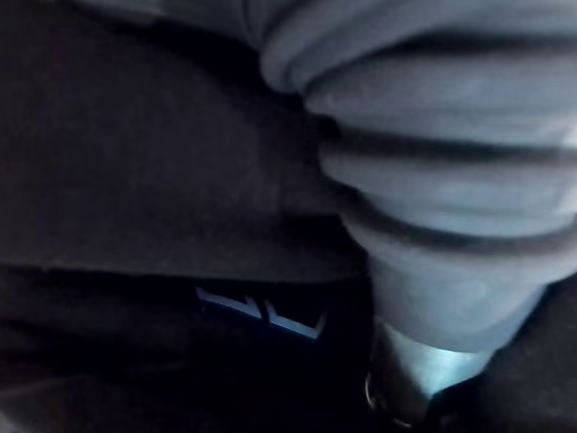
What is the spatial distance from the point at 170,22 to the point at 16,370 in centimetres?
9.4

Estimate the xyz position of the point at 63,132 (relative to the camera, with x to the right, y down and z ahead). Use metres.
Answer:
(-0.048, -0.018, 0.074)

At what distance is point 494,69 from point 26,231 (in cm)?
9.1

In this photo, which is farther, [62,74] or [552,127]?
[62,74]

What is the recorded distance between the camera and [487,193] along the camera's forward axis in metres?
0.05

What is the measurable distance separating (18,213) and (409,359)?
3.53 inches

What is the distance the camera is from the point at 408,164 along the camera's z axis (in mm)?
51

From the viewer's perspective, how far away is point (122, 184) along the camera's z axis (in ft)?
0.25

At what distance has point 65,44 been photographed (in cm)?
7.3

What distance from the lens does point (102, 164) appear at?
0.08 meters

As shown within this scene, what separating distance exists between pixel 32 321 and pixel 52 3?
0.08 meters

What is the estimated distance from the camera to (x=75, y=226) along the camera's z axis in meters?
0.07

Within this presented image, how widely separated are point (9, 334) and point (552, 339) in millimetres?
131

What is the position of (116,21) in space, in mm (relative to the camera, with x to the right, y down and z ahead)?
(-36, -40, 72)

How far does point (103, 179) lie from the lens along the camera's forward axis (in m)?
0.08

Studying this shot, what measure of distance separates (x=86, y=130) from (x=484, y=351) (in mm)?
98

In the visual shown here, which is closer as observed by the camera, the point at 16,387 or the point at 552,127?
the point at 552,127

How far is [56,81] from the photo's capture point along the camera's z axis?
0.240 feet

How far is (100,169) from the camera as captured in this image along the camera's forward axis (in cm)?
7.6

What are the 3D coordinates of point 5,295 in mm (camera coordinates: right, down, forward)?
(-77, 22, 91)
